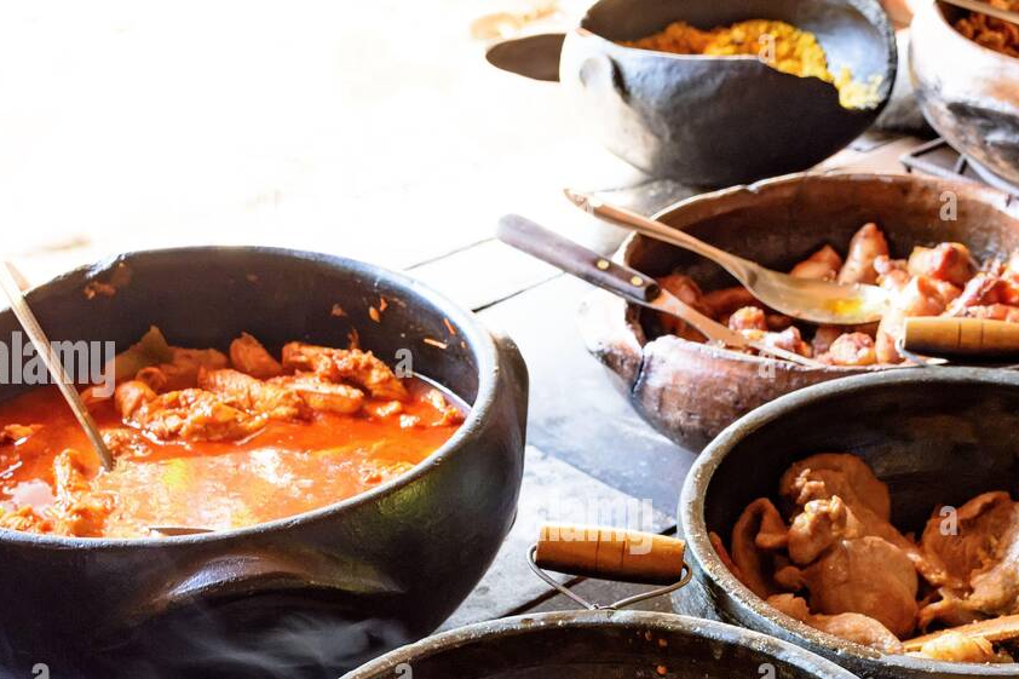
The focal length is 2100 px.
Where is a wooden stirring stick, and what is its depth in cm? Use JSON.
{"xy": [36, 339], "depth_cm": 102.7}
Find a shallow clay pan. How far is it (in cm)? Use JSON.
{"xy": [790, 235], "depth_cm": 141.4}
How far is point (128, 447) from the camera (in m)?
1.067
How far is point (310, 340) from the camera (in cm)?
115.1
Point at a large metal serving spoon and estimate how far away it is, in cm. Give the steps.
Pixel: (754, 274)
Opposite edges: (565, 193), (876, 318)
Span in pixels = √((876 − 565)² + (318 − 193)²) = 335 px
True span ≈ 21.4 cm
Depth = focal length × true span / span in pixels = 2100 × 21.4 / 335 = 134.1 cm
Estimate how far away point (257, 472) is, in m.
1.045
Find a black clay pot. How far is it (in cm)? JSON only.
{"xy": [191, 582], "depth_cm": 90.1}
